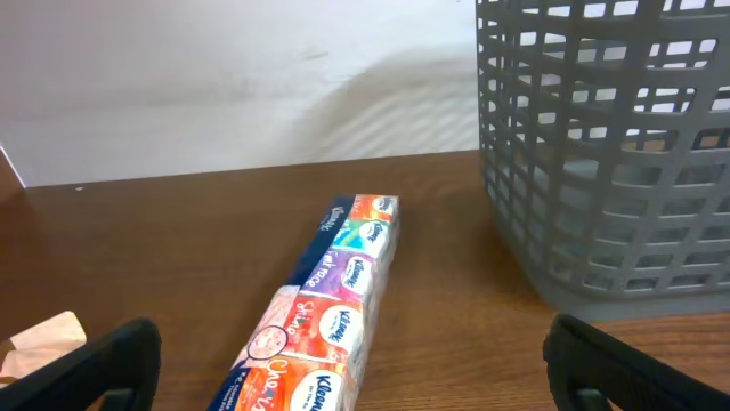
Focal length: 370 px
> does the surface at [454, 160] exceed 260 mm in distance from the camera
Yep
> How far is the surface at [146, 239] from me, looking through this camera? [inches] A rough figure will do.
18
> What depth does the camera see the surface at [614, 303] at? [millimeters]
290
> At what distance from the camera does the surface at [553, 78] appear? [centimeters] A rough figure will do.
25
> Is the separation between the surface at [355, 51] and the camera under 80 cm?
Yep
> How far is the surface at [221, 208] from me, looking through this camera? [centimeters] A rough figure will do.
51
